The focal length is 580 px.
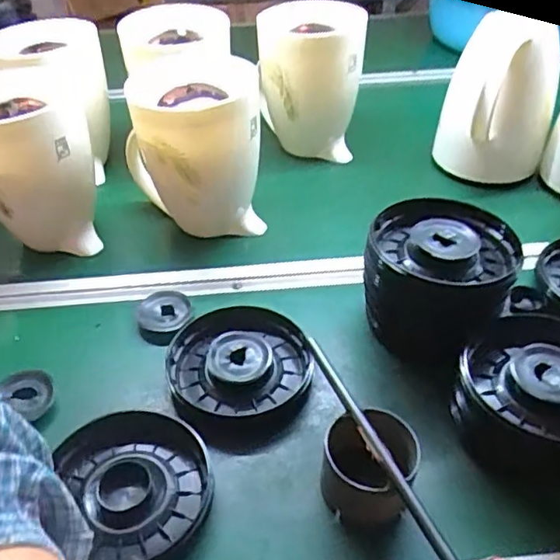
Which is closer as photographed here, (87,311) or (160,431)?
(160,431)

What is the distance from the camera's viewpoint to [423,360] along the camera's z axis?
555 millimetres

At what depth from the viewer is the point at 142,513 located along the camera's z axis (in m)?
0.460

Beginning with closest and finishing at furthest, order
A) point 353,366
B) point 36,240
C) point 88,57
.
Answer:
point 353,366
point 36,240
point 88,57

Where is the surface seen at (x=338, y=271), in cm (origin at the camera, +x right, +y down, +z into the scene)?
(6.6, -1.0, 66.3)

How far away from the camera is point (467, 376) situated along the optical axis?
19.59 inches

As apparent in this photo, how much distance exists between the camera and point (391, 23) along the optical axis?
1.200m

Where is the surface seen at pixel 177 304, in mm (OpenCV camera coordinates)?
(-110, 26, 624)

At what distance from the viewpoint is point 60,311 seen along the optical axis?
2.060 ft

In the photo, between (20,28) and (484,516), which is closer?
(484,516)

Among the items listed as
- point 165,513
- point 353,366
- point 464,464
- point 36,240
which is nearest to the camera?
point 165,513

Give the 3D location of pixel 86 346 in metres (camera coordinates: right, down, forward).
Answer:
(-0.203, 0.070, 0.605)

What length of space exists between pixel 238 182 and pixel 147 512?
0.381 metres

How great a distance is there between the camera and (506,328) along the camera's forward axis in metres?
0.544

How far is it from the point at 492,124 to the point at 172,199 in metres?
0.417

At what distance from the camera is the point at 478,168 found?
2.662 ft

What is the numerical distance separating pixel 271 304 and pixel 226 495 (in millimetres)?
211

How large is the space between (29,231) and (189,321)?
0.230m

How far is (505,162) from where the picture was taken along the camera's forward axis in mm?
806

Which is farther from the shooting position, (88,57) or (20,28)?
(88,57)

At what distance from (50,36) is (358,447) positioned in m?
0.594

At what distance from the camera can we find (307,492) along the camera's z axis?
1.603ft
